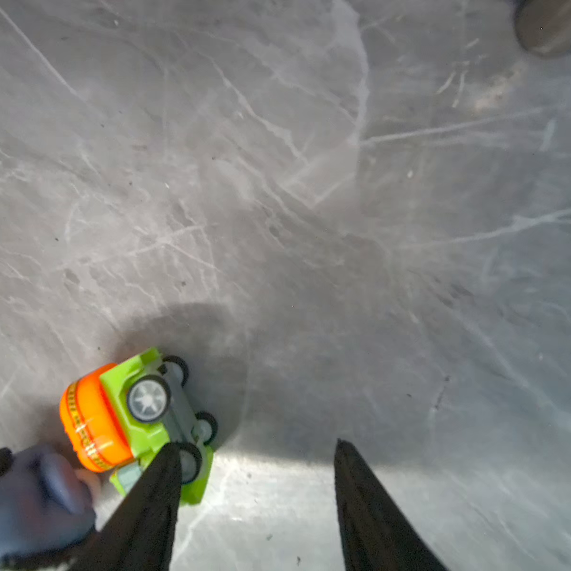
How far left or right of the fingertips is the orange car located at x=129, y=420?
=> Left by 3.9 centimeters.
